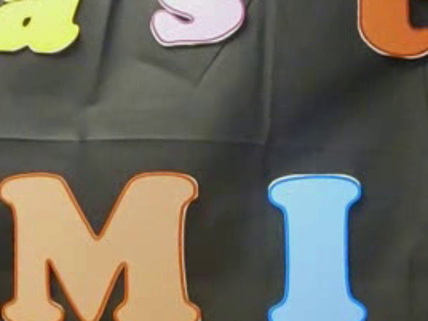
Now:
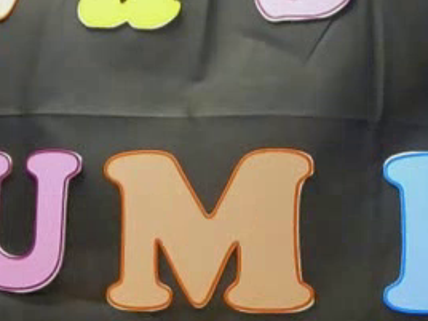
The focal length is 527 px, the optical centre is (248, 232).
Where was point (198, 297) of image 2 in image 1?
[89, 316]
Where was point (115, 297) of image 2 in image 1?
[10, 315]
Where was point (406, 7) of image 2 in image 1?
[298, 30]
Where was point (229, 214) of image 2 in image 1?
[116, 236]
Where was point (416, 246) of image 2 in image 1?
[300, 268]
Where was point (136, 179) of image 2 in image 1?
[28, 201]
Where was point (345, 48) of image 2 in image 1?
[235, 72]
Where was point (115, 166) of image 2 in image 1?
[9, 188]
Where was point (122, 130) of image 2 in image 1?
[18, 152]
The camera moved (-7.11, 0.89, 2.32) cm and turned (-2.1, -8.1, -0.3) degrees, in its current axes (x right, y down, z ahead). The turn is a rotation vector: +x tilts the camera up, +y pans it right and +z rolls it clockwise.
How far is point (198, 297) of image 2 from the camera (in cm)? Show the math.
Match in image 1: (89, 316)
Lens distortion: too large to triangulate
Depth by eye: about 90.6 cm
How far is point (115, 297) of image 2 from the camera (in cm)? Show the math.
Match in image 1: (10, 315)
Lens distortion: too large to triangulate
Depth by eye: about 93.3 cm
